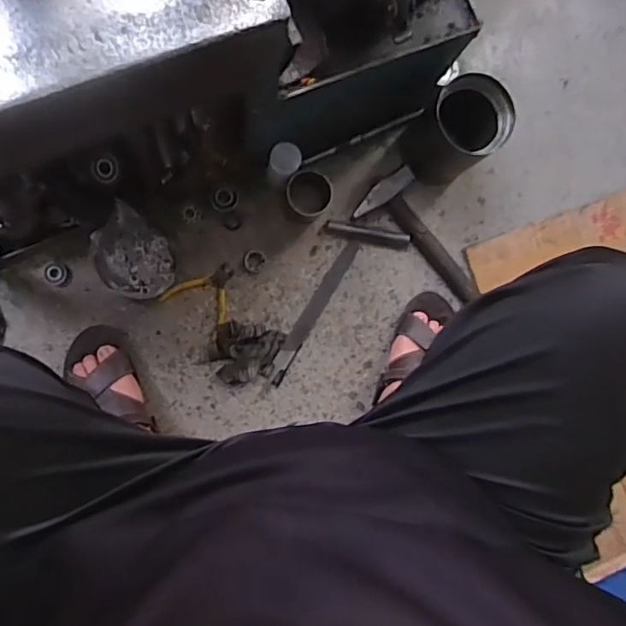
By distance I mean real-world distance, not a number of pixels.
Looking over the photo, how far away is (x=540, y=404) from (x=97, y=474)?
1.226 feet

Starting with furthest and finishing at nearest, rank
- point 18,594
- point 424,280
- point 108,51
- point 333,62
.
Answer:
point 424,280 > point 333,62 > point 108,51 > point 18,594

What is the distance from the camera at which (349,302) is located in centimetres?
93.5

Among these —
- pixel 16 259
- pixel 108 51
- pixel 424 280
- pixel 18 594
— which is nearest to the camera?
pixel 18 594

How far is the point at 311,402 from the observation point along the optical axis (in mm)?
917

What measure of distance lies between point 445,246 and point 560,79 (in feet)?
1.22

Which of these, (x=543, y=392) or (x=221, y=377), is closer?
(x=543, y=392)

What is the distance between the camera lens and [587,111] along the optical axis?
3.286 ft

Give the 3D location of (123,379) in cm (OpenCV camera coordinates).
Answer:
(-28.2, 9.9, 83.6)

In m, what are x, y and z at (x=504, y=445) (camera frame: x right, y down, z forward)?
(0.172, 0.119, 0.503)

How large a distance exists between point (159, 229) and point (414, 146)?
0.44m

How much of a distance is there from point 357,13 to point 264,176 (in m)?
0.30

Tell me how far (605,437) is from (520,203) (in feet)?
1.87

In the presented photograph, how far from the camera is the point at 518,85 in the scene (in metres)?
0.99

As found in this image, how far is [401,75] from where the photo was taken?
100.2 centimetres

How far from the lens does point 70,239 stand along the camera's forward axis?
84.8 cm

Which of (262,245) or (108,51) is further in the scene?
(262,245)

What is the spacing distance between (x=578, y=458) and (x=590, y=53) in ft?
2.63

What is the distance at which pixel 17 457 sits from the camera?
40.8 cm

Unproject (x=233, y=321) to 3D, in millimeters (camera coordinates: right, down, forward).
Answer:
(-125, 14, 875)

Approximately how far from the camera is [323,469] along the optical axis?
1.413 ft

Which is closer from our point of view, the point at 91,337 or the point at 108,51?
the point at 108,51

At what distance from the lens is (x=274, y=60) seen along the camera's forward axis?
22.80 inches
